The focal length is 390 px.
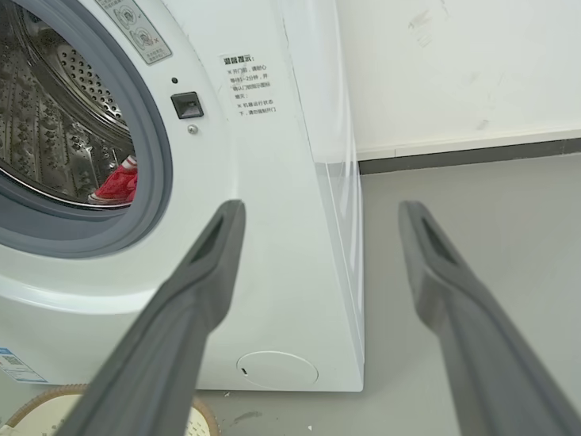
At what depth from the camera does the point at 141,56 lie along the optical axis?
308 millimetres

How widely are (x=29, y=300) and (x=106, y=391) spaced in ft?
1.89

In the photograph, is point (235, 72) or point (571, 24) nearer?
point (235, 72)

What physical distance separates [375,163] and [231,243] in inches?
38.31

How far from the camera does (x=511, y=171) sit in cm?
91.0

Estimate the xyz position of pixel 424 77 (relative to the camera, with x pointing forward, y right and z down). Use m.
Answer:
(0.853, 0.308, -0.325)

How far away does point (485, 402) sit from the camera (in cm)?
6.2

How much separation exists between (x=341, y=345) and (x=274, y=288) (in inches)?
5.16

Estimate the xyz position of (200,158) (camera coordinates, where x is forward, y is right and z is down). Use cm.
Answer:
(36.4, -8.3, -5.7)

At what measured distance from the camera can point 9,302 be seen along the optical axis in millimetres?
542

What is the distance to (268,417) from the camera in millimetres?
613

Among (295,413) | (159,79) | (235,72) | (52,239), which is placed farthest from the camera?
(295,413)

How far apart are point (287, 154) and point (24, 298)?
0.44m

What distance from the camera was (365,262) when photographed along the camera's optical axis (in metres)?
0.81

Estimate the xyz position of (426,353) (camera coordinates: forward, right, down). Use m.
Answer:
(0.627, 0.220, 0.218)

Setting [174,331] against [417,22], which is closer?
[174,331]

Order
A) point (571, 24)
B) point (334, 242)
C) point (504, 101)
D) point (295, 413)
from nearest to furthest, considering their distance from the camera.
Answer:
point (334, 242)
point (295, 413)
point (571, 24)
point (504, 101)

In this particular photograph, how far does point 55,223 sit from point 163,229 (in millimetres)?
179

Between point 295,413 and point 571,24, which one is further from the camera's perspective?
point 571,24

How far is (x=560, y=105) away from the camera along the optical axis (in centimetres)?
83.0

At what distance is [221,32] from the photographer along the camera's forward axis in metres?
0.27

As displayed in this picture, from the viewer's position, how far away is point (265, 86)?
0.946ft

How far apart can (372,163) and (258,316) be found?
661mm
